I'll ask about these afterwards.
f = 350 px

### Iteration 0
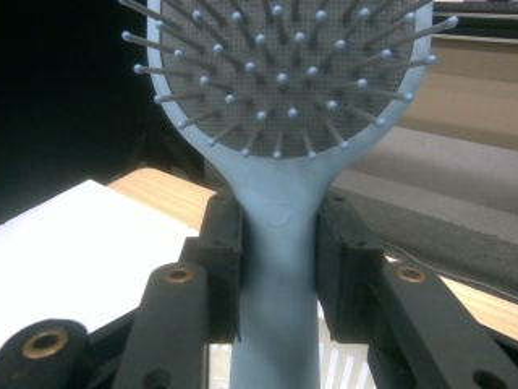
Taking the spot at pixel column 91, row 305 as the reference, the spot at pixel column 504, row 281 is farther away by 120.5 cm.

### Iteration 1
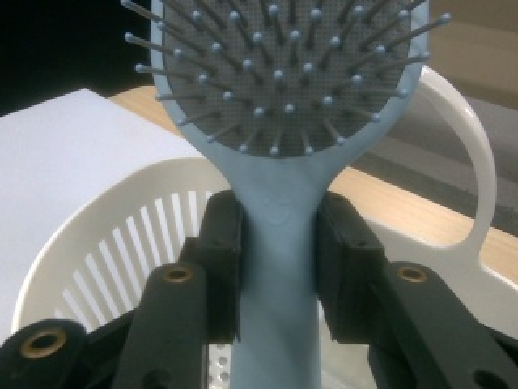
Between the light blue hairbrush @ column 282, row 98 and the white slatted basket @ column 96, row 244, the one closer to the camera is the light blue hairbrush.
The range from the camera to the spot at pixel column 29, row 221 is 26.3 cm.
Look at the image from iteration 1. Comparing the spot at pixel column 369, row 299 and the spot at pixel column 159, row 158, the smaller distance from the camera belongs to the spot at pixel column 369, row 299.
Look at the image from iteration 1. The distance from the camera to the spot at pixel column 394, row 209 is 32.6 cm.
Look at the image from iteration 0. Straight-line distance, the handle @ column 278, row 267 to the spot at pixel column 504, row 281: 179.5 cm.
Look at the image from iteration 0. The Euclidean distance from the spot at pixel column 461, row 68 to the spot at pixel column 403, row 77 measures 152.8 cm.
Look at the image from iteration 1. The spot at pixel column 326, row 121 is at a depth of 8.3 cm.
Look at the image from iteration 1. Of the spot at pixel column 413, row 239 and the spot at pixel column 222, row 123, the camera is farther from the spot at pixel column 413, row 239.
